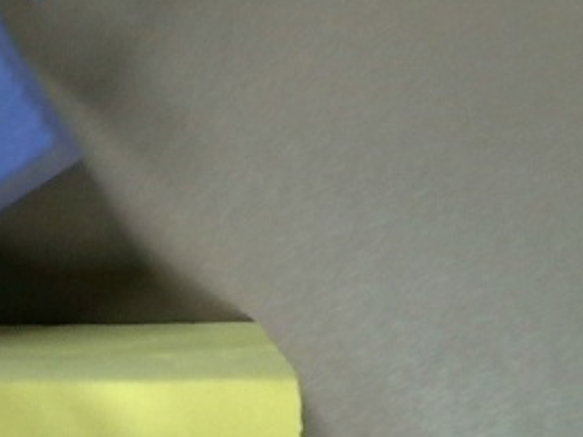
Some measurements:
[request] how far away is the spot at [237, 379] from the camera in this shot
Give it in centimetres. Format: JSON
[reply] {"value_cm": 12.3}
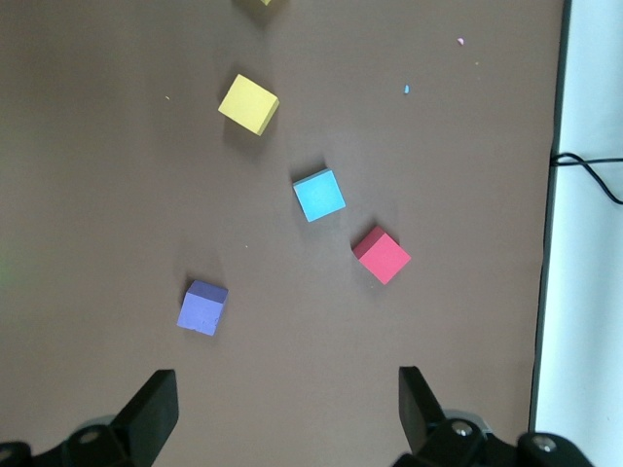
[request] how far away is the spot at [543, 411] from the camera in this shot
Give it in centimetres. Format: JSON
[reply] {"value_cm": 71.6}
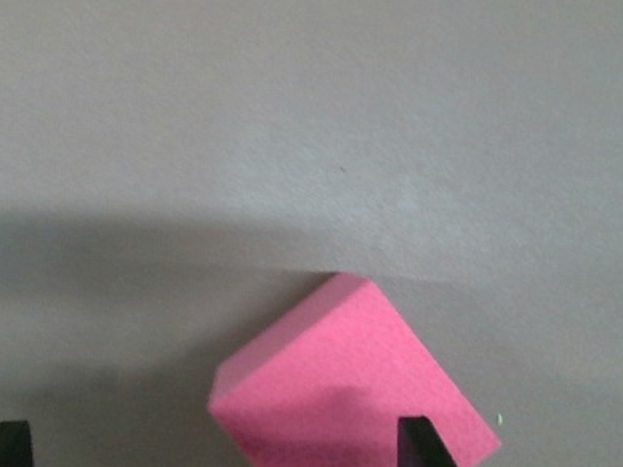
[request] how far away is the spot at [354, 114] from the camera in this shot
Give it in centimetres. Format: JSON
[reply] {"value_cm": 23.4}
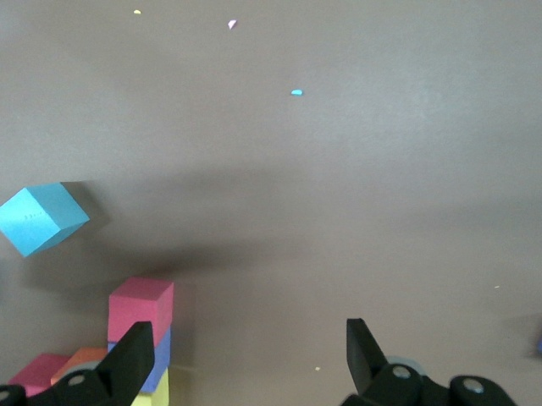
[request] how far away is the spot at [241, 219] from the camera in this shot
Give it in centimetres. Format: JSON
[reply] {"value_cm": 41.7}
